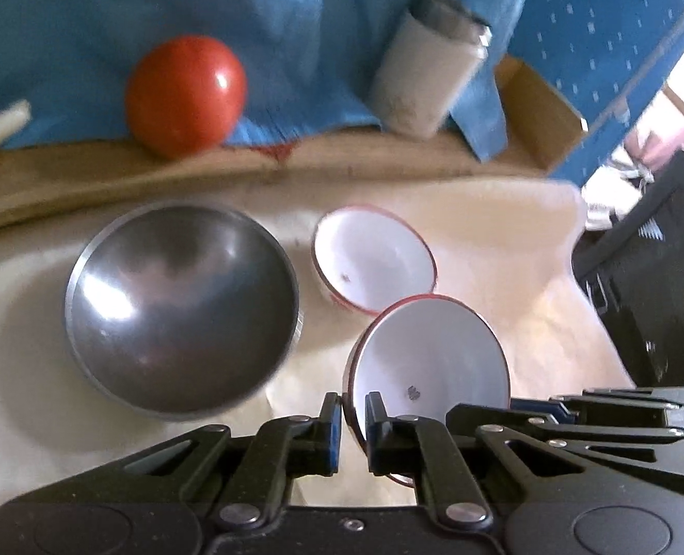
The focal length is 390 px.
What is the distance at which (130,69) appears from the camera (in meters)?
0.19

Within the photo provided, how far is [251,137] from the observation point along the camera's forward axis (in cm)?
23.2

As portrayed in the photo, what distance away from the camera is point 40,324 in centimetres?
18.5

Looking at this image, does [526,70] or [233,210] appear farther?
[526,70]

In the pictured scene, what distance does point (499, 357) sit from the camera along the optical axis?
17.4cm

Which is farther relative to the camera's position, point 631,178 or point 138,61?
point 631,178

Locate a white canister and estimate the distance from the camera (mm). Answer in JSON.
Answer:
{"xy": [426, 83], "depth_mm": 253}

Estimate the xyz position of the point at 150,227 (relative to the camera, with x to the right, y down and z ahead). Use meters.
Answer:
(-0.108, -0.030, 0.200)

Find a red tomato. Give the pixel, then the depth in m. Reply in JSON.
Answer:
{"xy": [186, 94], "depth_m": 0.169}

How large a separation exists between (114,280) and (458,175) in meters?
0.27

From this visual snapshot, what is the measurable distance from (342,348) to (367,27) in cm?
23.9

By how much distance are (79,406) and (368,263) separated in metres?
0.22

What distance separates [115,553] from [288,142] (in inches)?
9.50

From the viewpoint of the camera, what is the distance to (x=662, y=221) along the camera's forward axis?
50.0cm

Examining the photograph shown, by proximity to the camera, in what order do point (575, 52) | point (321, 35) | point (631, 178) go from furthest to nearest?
point (631, 178)
point (575, 52)
point (321, 35)

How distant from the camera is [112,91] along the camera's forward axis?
0.20 meters

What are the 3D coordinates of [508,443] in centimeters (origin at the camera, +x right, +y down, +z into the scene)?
(4.0, 4.0, 8.2)

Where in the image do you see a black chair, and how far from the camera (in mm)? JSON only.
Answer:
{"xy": [669, 283], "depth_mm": 502}

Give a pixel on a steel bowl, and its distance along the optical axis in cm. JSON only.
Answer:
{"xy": [178, 305], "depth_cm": 20.3}

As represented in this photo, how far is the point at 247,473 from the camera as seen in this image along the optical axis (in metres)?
0.07

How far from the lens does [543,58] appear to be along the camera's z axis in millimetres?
333
